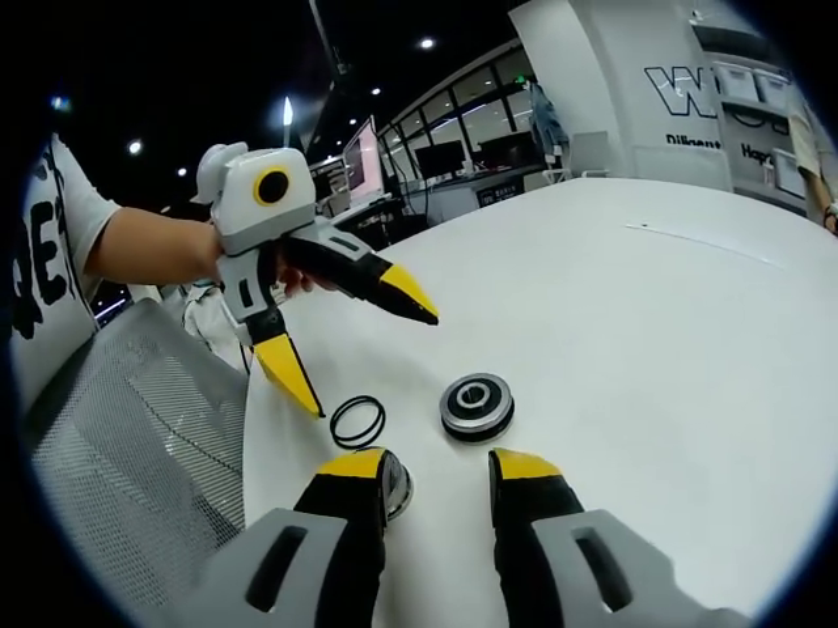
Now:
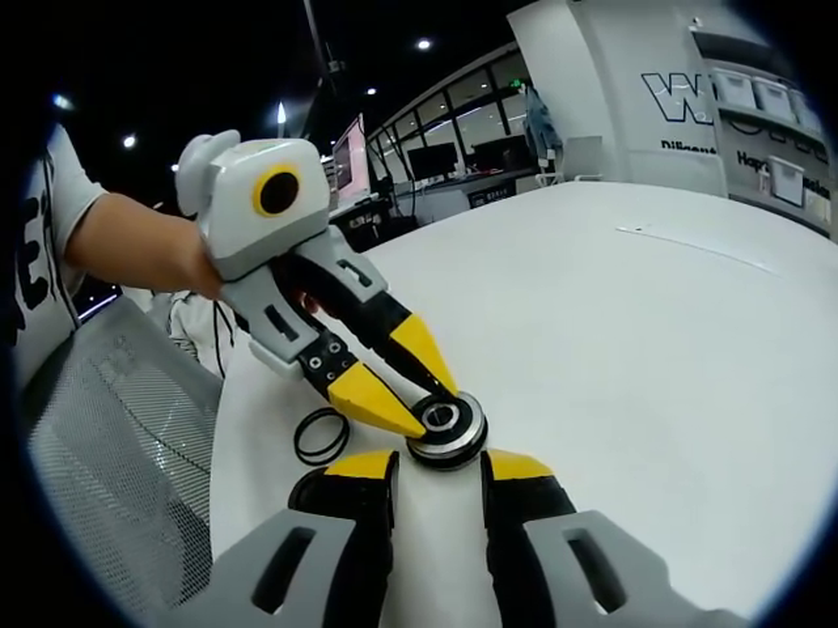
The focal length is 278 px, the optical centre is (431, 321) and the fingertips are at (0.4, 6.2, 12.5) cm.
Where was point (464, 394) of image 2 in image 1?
[492, 377]
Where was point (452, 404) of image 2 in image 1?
[483, 385]
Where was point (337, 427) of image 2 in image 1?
[372, 412]
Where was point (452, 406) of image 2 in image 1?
[483, 386]
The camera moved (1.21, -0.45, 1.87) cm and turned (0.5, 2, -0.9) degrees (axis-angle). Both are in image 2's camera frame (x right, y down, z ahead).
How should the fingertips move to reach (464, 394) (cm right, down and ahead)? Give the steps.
Match in image 1: (492, 377)
Lens distortion: small
Corrected for the turn = (492, 377) rotated by (-0.5, -2, 0.9) degrees = (481, 380)
Disparity in x = 481 − 464 = 17 px
Pixels from centre = 481 − 431 = 50 px
Depth = (focal length × move right − pixels from centre × move ahead) / disparity = (278 × 1.21 − 50 × 1.87) / 17 = (336.38 − 93.5) / 17 = 242.88 / 17 = 14.3 cm
Right of the camera = (x − centre x) × depth / focal length = (464 − 431) × 14.3 / 278 = 1.7 cm
Down from the camera = (y − centre y) × depth / focal length = (394 − 321) × 14.3 / 278 = 3.8 cm
Offset = (right, down, depth) − fingertips = (1.7, 3.8, 14.3) − (0.4, 6.2, 12.5) = (1.3, -2.4, 1.8) cm
Between the fingers? no
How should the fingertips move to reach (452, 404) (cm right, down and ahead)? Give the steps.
Match in image 1: (483, 385)
Lens distortion: small
Corrected for the turn = (483, 385) rotated by (-0.5, -2, 0.9) degrees = (472, 388)
Disparity in x = 472 − 452 = 20 px
Pixels from centre = 472 − 431 = 41 px
Depth = (focal length × move right − pixels from centre × move ahead) / disparity = (278 × 1.21 − 41 × 1.87) / 20 = (336.38 − 76.67) / 20 = 259.71 / 20 = 13.0 cm
Right of the camera ≈ 1.0 cm
Down from the camera ≈ 4.0 cm
Offset = (right, down, depth) − fingertips = (1.0, 4.0, 13.0) − (0.4, 6.2, 12.5) = (0.6, -2.2, 0.5) cm
Between the fingers? no
